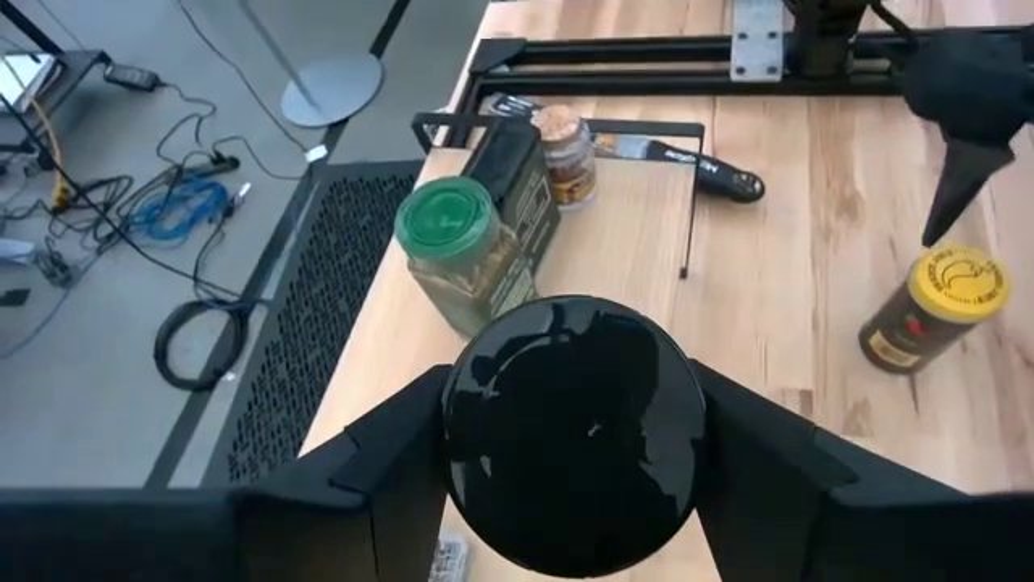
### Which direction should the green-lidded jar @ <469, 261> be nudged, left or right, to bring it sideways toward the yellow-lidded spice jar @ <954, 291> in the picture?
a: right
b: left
a: right

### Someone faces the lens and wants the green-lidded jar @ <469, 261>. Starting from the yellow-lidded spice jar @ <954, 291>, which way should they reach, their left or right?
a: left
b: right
b: right

